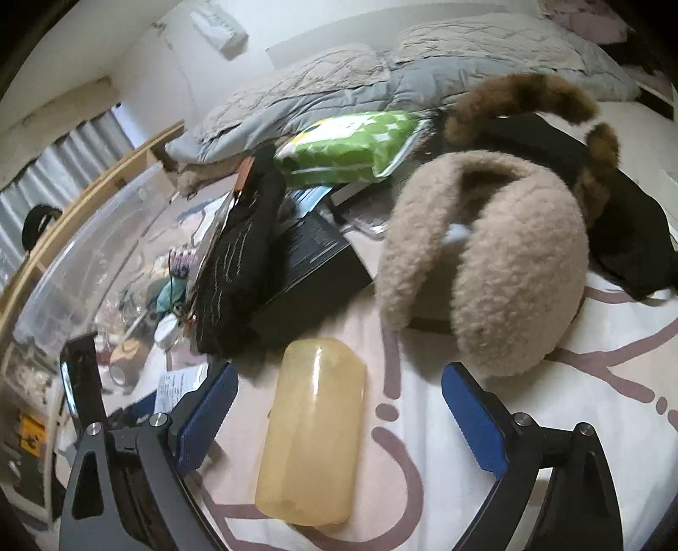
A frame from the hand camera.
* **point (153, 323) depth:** 13.4 in
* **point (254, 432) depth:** 6.7 in
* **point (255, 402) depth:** 7.4 in
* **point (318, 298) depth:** 7.9 in
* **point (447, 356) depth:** 6.2 in
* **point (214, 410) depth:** 3.3 in
